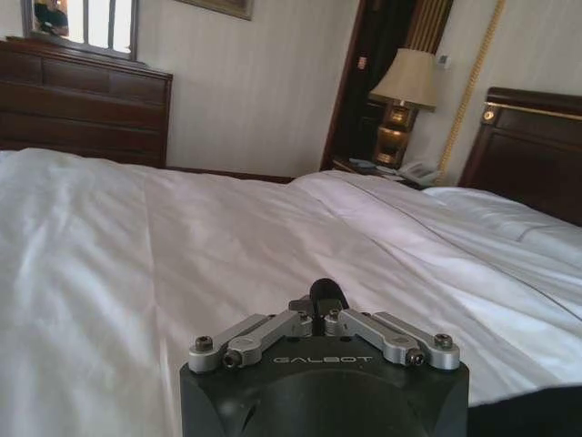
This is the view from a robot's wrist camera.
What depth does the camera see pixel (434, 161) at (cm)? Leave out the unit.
232.0
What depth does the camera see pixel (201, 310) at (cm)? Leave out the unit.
58.3
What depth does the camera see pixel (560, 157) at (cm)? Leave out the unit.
160.6
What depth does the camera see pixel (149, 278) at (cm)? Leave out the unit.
62.5
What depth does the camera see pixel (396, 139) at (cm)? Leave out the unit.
231.3
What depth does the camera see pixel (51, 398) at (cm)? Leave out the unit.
39.7
